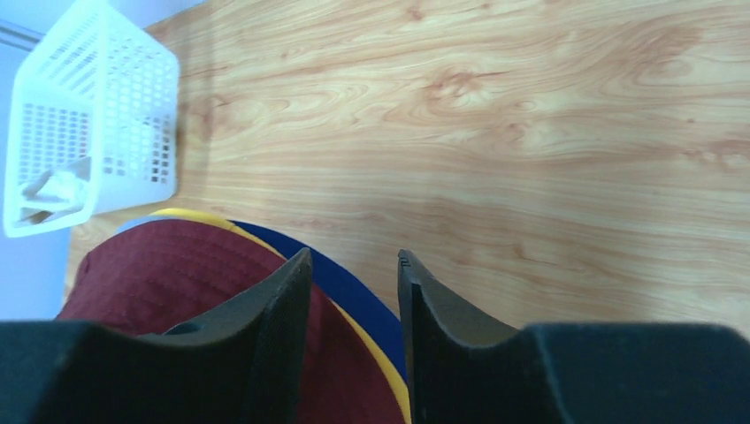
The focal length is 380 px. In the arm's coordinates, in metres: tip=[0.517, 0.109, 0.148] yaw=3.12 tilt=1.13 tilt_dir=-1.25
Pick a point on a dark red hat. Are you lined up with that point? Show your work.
Dark red hat: pixel (175, 265)
Going straight down, the gripper lands at: (474, 263)
Gap right in the picture: about -0.058 m
Gap up in the picture: about -0.003 m
Picture right, in the arm's axes = (cos(yaw), sin(yaw)) = (cos(3.12), sin(3.12)) = (-1.000, 0.022)
Picture up, in the arm's axes = (-sin(yaw), cos(yaw)) = (-0.022, -1.000)
Move = gap right * picture right + gap up * picture up = -0.058 * (-1.000, 0.022) + (-0.003) * (-0.022, -1.000) = (0.058, 0.002) m
New position = tip + move = (0.517, 0.109) + (0.058, 0.002) = (0.575, 0.111) m
Distance to move = sqrt(0.058^2 + 0.002^2) = 0.058 m
Lined up (within 0.02 m)? 0.058 >= 0.02, so no
